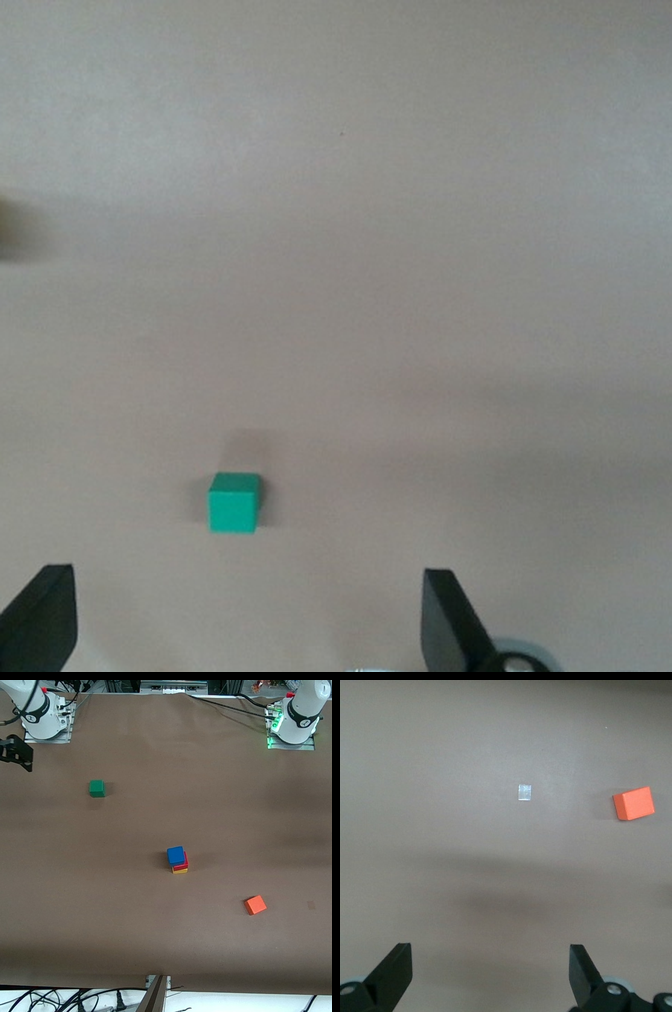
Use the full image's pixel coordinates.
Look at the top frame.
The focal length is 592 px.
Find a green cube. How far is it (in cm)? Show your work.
Location: (234, 505)
Edges: (234, 472), (234, 532)
Size in the image = 532 - 472 = 60 px
Actual size ≈ 6.5 cm
Distance = focal length * actual size / size in the image = 592 * 6.5 / 60 = 64.1 cm
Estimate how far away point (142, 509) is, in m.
0.69
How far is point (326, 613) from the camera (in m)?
0.71
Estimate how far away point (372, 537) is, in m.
0.69
